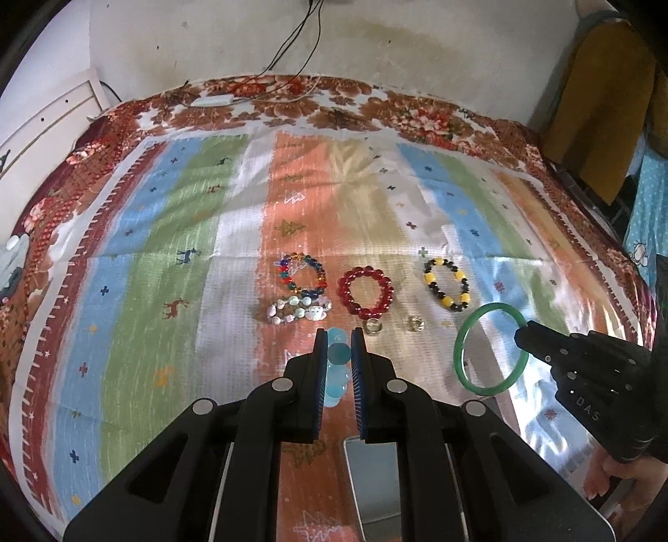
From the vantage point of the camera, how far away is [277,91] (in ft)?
2.273

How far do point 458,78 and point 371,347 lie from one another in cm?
112.6

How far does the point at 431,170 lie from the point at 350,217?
0.315m

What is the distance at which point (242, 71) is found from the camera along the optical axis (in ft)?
2.218

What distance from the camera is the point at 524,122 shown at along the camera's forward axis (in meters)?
0.887

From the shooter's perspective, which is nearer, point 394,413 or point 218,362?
point 394,413

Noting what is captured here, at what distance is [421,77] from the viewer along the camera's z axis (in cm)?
76.2

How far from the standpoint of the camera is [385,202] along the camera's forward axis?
436mm

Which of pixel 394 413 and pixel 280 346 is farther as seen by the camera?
pixel 280 346

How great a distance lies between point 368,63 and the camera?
716 millimetres

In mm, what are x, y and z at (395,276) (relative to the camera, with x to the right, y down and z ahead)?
(76, 1, 336)

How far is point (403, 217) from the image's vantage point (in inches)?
16.24

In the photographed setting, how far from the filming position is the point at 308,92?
2.323ft

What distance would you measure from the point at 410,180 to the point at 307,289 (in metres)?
0.342

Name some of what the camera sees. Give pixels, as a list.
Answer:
- multicoloured bead bracelet (302, 274)
- pale ring (373, 326)
- white shell bracelet (299, 312)
- red bead bracelet (366, 291)
- pale blue bead bracelet (337, 367)
- yellow-and-black bead bracelet (446, 284)

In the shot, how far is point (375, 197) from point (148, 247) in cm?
38.6

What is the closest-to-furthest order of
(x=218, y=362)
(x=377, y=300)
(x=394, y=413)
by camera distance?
(x=394, y=413) < (x=218, y=362) < (x=377, y=300)

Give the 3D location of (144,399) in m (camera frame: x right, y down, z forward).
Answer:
(-0.198, 0.126, 0.183)
